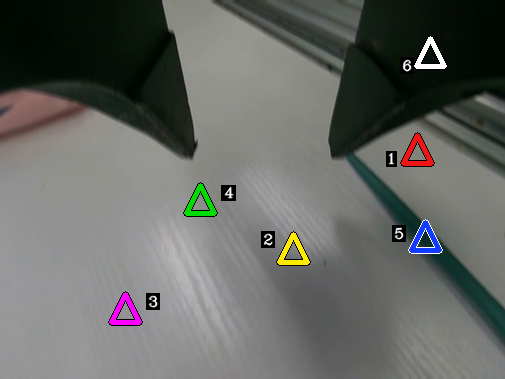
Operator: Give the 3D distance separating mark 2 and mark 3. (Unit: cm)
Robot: About 9.4 centimetres apart.
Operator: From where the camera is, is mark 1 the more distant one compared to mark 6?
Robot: Yes
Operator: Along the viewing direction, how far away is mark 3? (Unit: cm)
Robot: Somewhere near 16.2 centimetres.
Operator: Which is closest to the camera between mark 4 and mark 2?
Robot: Going with mark 2.
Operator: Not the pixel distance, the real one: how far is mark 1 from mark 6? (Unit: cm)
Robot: Somewhere around 13.2 centimetres.
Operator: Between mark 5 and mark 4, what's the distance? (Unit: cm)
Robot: It comes to 12.8 centimetres.
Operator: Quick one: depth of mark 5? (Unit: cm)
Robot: The depth is 15.4 centimetres.
